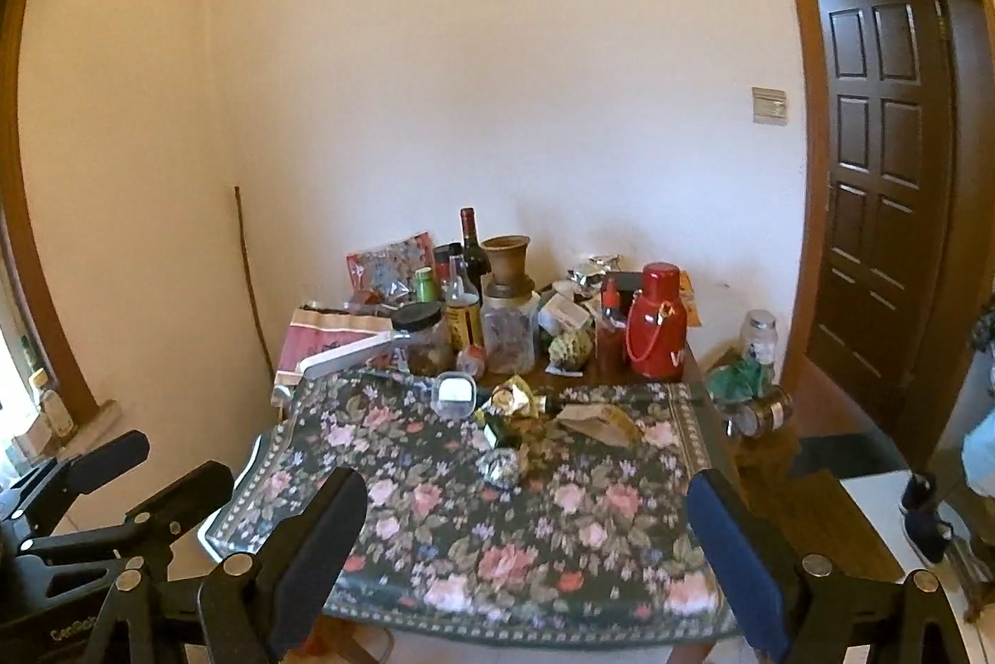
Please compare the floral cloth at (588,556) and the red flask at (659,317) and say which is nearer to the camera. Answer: floral cloth
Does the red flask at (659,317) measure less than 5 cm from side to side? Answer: no
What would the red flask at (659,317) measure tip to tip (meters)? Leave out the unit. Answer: 0.193
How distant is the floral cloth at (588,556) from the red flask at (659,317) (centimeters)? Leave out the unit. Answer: 38.1
